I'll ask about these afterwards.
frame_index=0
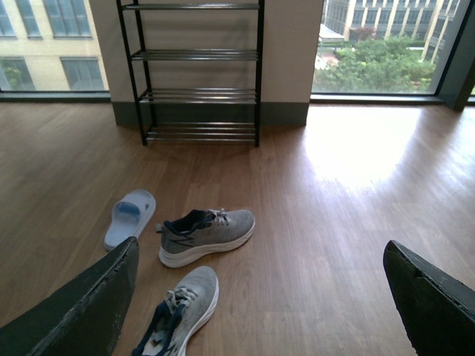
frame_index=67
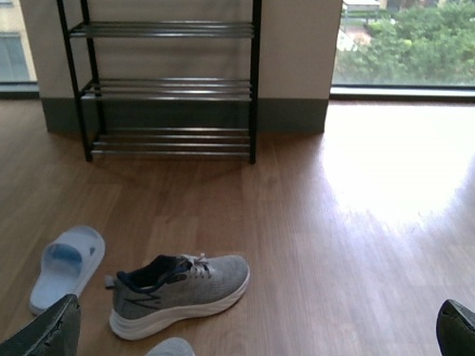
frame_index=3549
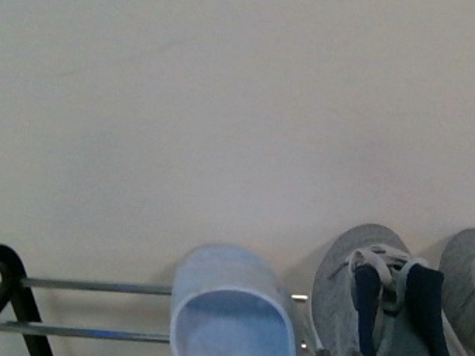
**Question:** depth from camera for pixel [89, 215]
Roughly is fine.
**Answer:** 53 cm.

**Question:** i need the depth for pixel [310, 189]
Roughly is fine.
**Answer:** Somewhere near 49 cm.

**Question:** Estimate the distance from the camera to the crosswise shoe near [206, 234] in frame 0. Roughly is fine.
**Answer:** Roughly 70 cm from the viewpoint.

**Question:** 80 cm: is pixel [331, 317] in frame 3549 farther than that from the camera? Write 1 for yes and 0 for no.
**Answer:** 0

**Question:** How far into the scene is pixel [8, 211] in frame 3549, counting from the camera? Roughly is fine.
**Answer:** About 55 cm.

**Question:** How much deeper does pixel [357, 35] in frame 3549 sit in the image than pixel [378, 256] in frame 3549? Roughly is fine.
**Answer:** Estimated 6 cm.

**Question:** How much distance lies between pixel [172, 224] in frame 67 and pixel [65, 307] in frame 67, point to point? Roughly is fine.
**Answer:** Straight line: 88 cm.

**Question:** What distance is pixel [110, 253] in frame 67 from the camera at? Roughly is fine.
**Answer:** It's about 86 cm away.

